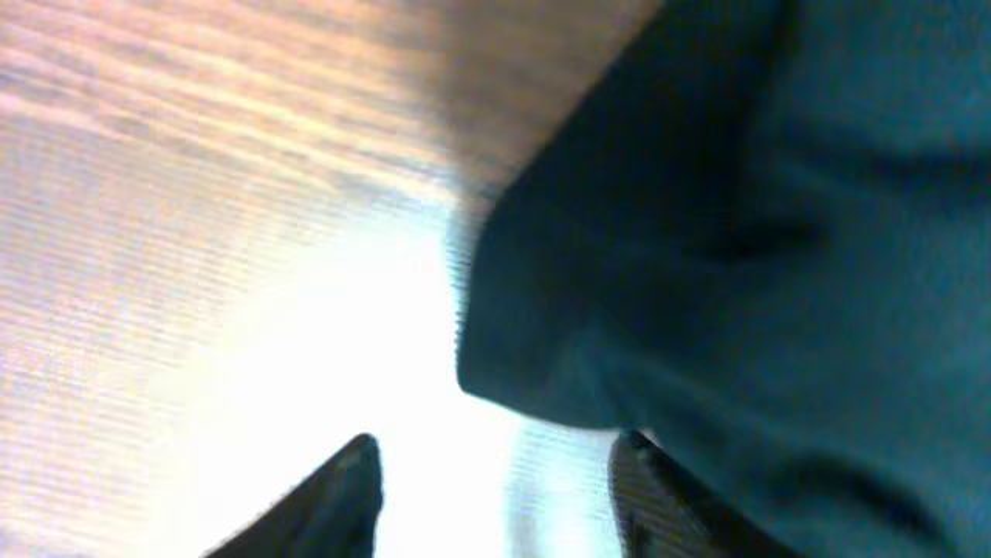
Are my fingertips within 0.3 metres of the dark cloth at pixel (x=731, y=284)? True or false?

true

